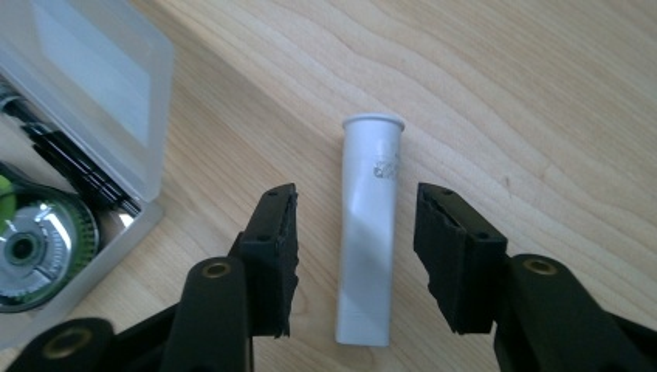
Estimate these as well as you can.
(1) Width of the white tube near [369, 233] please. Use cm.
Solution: 2.0cm
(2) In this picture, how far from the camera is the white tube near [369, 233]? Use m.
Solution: 0.130m
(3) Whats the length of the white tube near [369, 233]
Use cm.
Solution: 8.7cm
